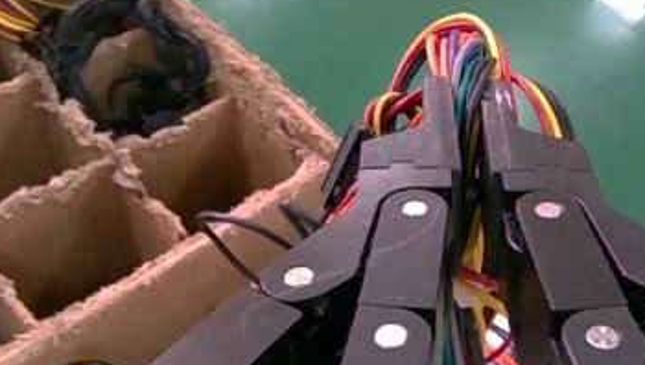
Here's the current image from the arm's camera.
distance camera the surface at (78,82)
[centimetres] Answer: 55.3 cm
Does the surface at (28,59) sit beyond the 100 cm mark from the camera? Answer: No
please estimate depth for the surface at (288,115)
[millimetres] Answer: 532 mm
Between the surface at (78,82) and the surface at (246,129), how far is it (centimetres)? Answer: 11.5 cm
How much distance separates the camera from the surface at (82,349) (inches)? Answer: 17.0 in
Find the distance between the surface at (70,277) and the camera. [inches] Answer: 21.5 in
